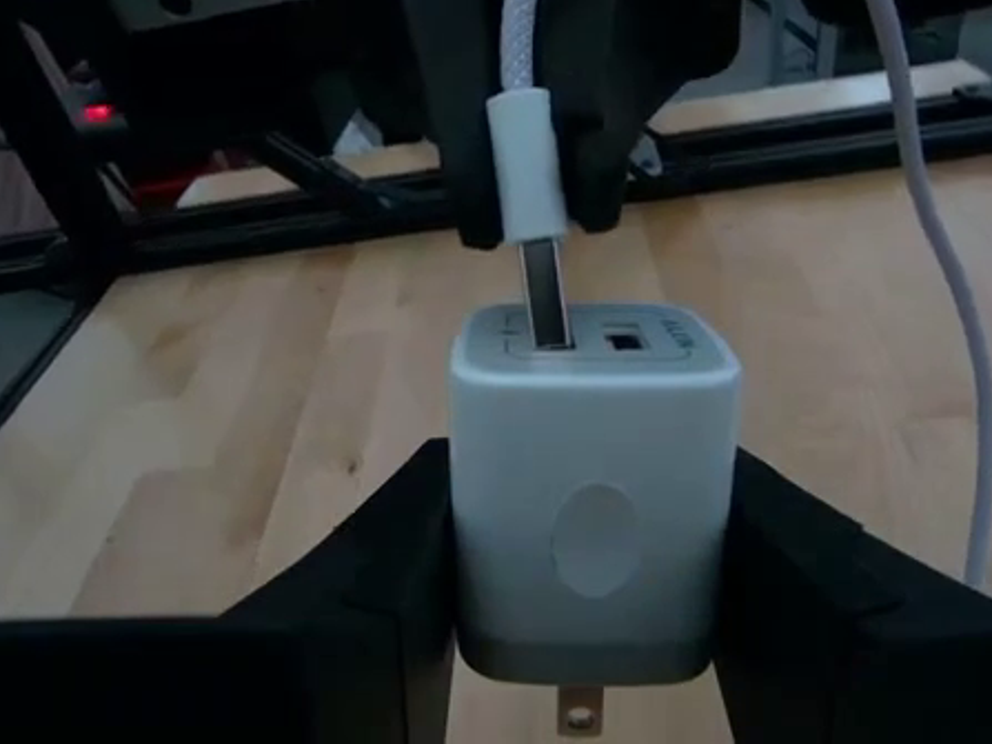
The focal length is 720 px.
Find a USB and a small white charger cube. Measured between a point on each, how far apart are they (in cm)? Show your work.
USB: pixel (533, 145), depth: about 8.3 cm
Small white charger cube: pixel (593, 511), depth: about 7.9 cm
Gap in the image plane: about 4.2 cm
Depth gap = 8.3 - 7.9 = 0.4 cm
Straight-line distance = sqrt(gap in the image plane^2 + depth gap^2) = sqrt(4.2^2 + 0.4^2) = 4.2 cm
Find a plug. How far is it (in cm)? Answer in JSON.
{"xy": [549, 296], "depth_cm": 8.5}
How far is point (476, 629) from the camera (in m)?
0.083
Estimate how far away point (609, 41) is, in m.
0.084
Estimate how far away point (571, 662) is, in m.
0.083
